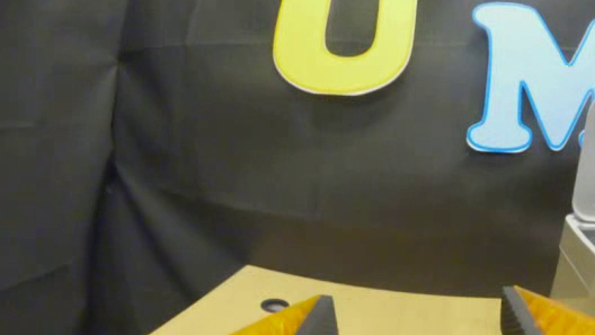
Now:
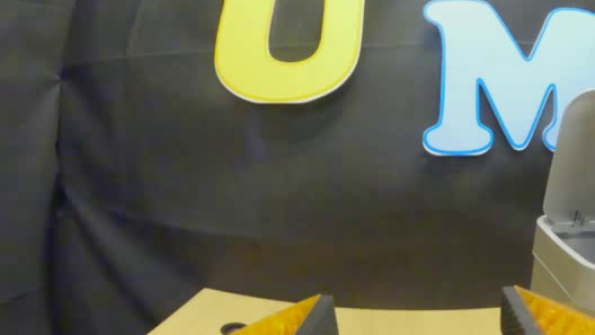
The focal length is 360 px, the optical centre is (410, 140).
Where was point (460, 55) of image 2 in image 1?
[505, 58]
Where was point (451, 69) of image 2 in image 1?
[496, 70]
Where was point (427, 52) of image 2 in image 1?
[475, 53]
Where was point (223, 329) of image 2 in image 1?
[262, 306]
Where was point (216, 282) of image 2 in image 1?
[260, 260]
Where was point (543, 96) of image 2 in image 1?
[582, 100]
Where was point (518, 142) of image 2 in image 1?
[556, 143]
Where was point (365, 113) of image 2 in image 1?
[414, 108]
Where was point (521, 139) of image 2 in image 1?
[558, 140]
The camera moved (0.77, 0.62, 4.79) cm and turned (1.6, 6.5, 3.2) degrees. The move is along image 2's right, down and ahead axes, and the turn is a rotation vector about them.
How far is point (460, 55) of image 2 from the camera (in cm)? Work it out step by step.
Match in image 1: (505, 58)
Lens distortion: too large to triangulate
Depth by eye: about 66.9 cm
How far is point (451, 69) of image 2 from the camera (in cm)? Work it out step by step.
Match in image 1: (496, 70)
Lens distortion: too large to triangulate
Depth by eye: about 66.9 cm
